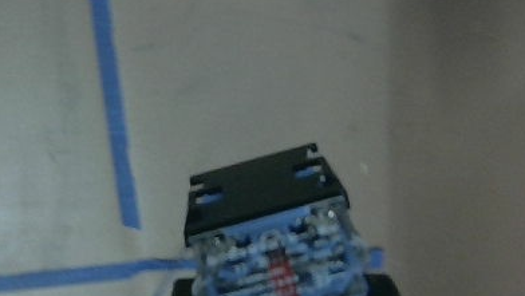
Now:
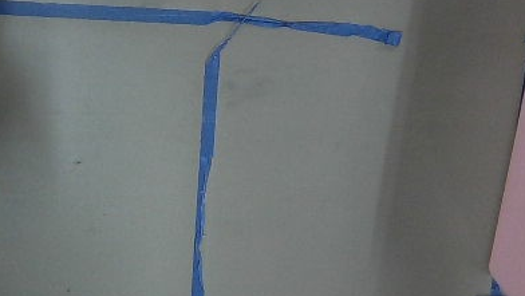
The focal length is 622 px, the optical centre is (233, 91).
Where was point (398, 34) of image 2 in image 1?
[379, 251]
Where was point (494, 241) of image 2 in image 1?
out of view
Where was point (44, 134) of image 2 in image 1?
out of view
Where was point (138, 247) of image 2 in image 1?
out of view
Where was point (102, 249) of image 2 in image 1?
out of view
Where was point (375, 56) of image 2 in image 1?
hidden
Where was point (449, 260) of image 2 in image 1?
out of view
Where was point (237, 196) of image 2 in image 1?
out of view
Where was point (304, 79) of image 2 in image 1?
out of view
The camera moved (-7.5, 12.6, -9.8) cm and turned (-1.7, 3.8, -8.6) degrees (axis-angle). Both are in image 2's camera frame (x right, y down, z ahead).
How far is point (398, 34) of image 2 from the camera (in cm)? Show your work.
In image 1: (379, 251)
Lens distortion: small
Without the rotation = (379, 251) rotated by (1.7, -3.8, 8.6) degrees = (312, 246)
Parallax in y = 246 - 34 = 212 px
Pixels from centre = 246 - 91 = 155 px
Depth = (focal length · move down - pixels from centre · move ahead) / parallax = (622 · 12.6 - 155 · (-9.8)) / 212 = (7837.2 - (-1519)) / 212 = 9356.2 / 212 = 44.1 cm
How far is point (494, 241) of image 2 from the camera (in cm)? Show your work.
In image 1: out of view, so can't triangulate
Estimated depth ≈ 47.6 cm
